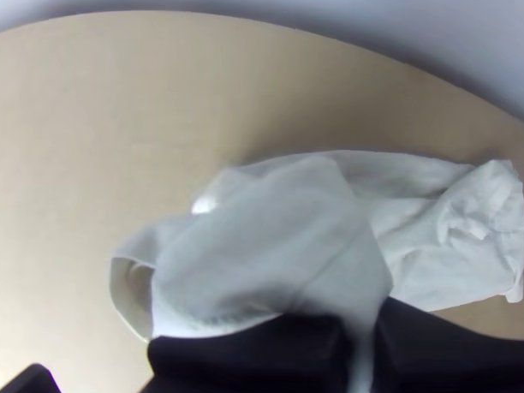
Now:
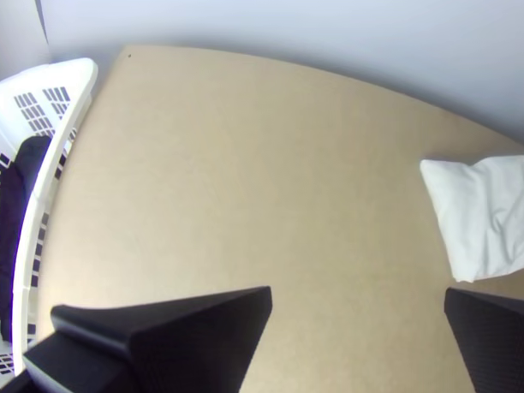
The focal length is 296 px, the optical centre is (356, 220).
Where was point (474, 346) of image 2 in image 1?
on the gripper
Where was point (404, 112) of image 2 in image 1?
[351, 71]
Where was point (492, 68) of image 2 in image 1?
[473, 11]
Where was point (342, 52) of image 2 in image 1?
out of view
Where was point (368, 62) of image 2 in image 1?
out of view
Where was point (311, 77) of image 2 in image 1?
[209, 29]
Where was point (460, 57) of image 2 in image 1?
out of view
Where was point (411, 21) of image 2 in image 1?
out of view
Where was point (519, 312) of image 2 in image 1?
on the gripper
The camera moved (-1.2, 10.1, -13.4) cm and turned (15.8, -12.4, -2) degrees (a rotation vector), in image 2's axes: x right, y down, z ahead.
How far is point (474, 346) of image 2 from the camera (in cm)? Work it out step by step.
Match in image 1: it moves with the camera, so can't triangulate
Depth by eye ≈ 8.4 cm
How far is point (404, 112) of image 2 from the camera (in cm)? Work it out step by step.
Match in image 1: (351, 71)
Lens distortion: too large to triangulate
Depth by eye ≈ 46.7 cm
